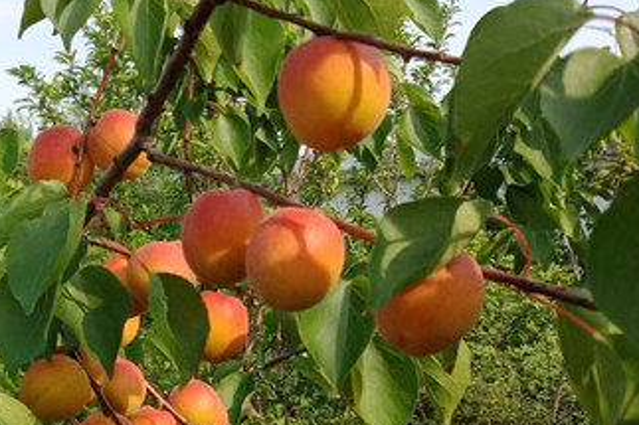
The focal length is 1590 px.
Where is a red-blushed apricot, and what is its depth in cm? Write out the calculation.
Position in the image: (333, 91)
Endpoints: (287, 123), (380, 58)
Size in pixels = √((380 - 287)² + (123 - 58)²) = 113 px
True size ≈ 4.7 cm
Distance from the camera = focal length · true size / size in pixels = 1590 · 4.7 / 113 = 66.1 cm
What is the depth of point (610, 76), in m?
0.511
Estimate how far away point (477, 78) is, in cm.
52.4
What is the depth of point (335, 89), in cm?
65.7
